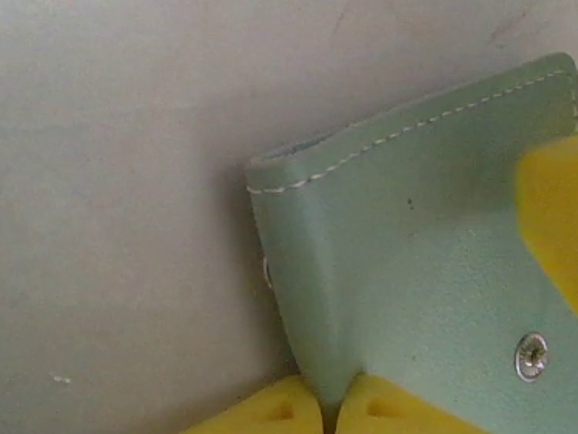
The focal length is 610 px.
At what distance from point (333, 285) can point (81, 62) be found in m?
0.042

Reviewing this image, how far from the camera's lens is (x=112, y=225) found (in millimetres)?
76

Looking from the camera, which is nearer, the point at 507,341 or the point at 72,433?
the point at 72,433

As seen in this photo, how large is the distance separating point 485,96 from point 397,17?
2.1cm

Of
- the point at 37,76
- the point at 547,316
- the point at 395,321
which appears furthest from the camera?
the point at 547,316

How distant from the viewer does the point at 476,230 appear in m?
0.098

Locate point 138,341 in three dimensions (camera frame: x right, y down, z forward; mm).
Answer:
(-19, 16, 80)

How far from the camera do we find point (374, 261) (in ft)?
0.282

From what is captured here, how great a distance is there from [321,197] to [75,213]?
3.0cm

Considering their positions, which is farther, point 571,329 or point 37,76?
point 571,329

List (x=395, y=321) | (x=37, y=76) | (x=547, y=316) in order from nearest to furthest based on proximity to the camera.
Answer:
1. (x=37, y=76)
2. (x=395, y=321)
3. (x=547, y=316)

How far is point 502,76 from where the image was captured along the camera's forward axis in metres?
0.099

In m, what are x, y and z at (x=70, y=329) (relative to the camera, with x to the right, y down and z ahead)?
(-0.026, 0.013, 0.075)

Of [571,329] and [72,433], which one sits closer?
[72,433]

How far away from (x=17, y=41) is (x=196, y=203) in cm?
2.9

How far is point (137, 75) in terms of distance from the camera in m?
0.076

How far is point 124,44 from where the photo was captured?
7.5cm

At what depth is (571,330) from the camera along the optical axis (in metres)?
0.116

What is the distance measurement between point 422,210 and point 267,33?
35mm

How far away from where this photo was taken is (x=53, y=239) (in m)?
0.072

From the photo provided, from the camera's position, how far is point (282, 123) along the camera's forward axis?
0.090m

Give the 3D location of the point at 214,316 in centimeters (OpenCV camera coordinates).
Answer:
(-1.0, 1.4, 8.6)

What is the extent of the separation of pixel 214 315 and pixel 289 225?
18 millimetres
